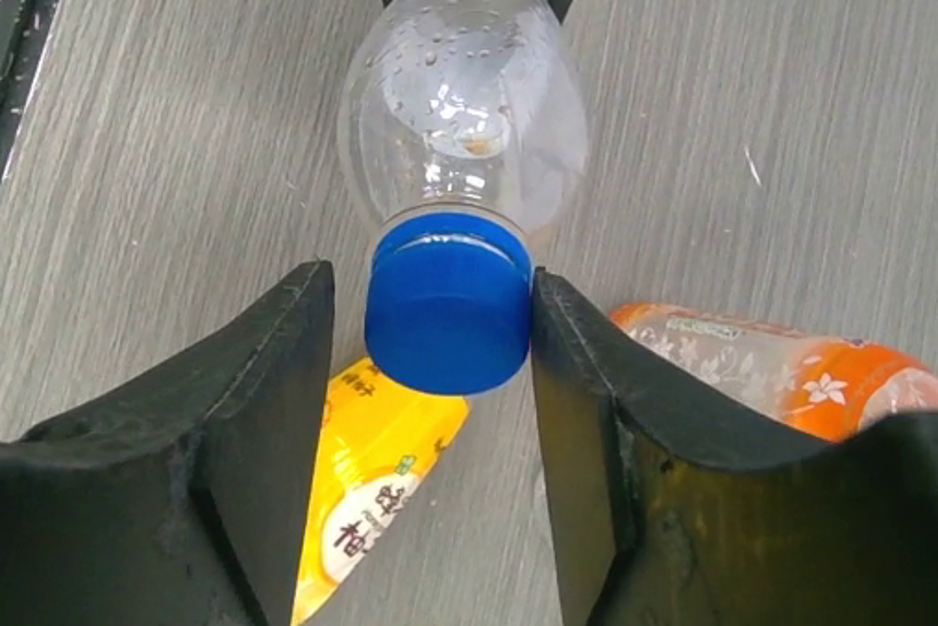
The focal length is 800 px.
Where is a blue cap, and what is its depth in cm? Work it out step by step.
Pixel: (446, 326)
Edges: (447, 213), (447, 393)
Size in pixels = 393 - 213 = 180 px
Physical size ≈ 3.3 cm
Depth = focal length × physical size / size in pixels = 800 × 3.3 / 180 = 14.7 cm
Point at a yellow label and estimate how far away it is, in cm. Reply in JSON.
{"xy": [391, 425], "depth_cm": 33.4}
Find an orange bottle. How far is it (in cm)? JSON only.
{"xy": [827, 382], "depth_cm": 27.4}
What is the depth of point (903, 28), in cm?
51.2
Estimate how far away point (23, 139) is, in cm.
33.3
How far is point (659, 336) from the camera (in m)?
0.371
